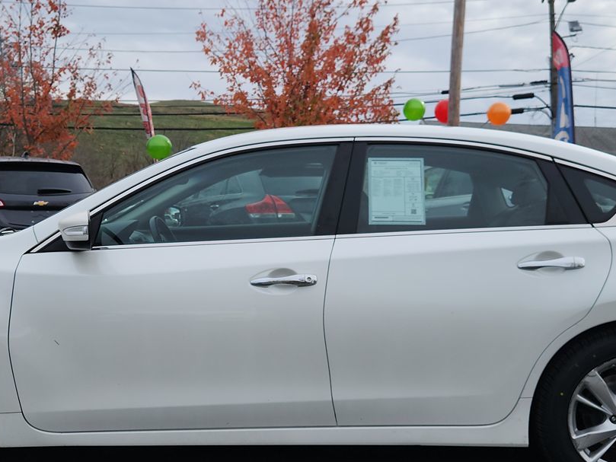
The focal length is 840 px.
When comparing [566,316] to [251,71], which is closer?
[566,316]

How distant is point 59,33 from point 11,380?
28360mm

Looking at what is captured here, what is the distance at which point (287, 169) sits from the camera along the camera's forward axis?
11.9 feet

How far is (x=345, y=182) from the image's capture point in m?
3.57

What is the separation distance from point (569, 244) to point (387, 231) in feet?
2.43

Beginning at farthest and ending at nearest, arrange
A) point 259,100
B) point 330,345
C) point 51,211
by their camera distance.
point 259,100 → point 51,211 → point 330,345

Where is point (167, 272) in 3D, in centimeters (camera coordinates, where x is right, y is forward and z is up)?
(-57, 339, -17)

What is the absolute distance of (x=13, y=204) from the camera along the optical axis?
379 inches

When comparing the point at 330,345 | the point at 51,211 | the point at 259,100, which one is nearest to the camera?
the point at 330,345

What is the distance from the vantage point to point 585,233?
3459 millimetres

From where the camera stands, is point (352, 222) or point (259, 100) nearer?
point (352, 222)

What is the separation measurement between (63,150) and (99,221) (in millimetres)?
27149

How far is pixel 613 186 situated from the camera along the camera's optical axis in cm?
359

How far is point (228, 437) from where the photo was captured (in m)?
3.38

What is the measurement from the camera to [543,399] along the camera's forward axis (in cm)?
338

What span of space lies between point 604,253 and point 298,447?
72.1 inches

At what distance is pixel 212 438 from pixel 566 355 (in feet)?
4.87

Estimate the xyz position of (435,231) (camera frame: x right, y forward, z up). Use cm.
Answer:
(53, 347, -1)

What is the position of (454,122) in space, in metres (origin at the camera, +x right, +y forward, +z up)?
(3.20, 18.54, 2.34)

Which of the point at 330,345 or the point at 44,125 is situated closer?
the point at 330,345

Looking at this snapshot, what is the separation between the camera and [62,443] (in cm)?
342

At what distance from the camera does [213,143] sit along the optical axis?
142 inches

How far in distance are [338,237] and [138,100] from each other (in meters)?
20.1
